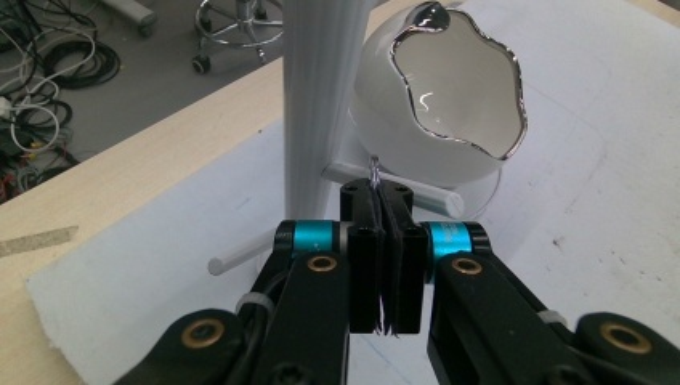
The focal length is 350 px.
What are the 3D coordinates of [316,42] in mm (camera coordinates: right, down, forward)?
(-6, -36, 84)

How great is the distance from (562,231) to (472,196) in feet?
0.288

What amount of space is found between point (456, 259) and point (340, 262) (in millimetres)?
25

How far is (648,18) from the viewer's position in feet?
1.703

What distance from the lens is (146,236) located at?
0.241 m

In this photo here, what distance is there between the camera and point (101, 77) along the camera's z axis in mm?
1122

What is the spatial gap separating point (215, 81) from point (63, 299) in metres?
1.102

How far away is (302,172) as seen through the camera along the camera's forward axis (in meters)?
0.122

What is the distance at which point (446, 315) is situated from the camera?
0.228 ft

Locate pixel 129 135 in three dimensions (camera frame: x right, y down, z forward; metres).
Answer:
(-0.634, -0.171, 1.038)

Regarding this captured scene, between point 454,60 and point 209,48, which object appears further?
point 209,48

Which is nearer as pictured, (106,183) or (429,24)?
(429,24)

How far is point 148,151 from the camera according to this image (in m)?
0.297

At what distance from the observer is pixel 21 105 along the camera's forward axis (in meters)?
1.012

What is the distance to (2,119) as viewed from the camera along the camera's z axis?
38.26 inches

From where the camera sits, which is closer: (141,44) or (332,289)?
(332,289)

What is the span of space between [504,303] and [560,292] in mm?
256

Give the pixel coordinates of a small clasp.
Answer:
[374,170]
